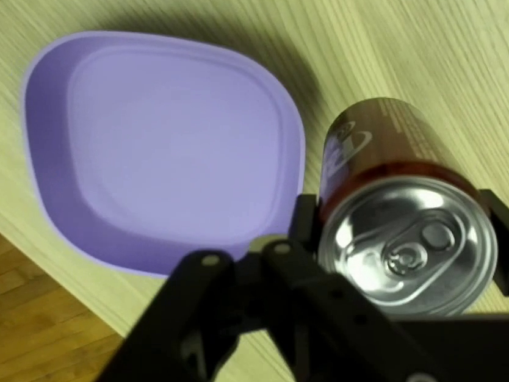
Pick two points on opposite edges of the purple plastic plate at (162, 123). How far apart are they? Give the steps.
Physical span ~ 18.4 cm
Edge pixels: (25, 144), (303, 166)
Span in the image = sqrt((303 - 25)**2 + (166 - 144)**2) = 279 px
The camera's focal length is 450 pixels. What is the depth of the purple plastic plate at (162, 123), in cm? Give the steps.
Depth = focal length * physical span / span in the image = 450 * 18.4 / 279 = 29.7 cm
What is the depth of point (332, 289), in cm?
9.4
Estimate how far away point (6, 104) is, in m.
0.313
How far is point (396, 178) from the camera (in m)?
0.134
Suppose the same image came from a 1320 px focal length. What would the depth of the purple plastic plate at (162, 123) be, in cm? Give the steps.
Depth = focal length * physical span / span in the image = 1320 * 18.4 / 279 = 87.1 cm
